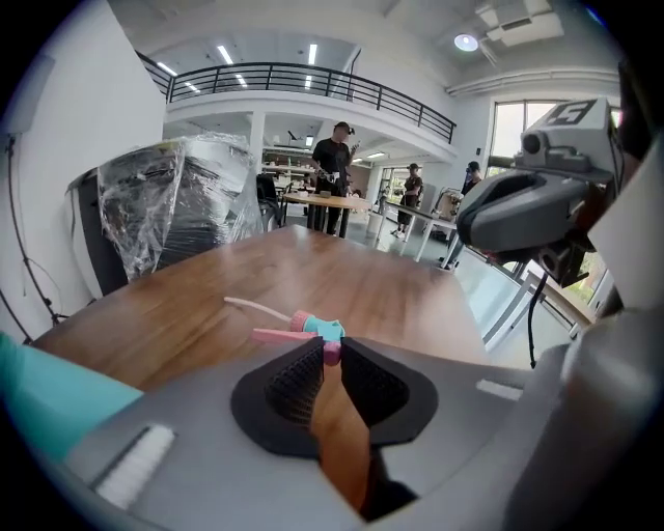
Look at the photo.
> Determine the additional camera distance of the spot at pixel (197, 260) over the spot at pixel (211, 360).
Estimated 0.15m.
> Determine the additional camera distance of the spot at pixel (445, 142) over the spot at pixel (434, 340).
Estimated 2.76m.
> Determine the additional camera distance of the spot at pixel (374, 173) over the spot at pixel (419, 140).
Estimated 1.60m.
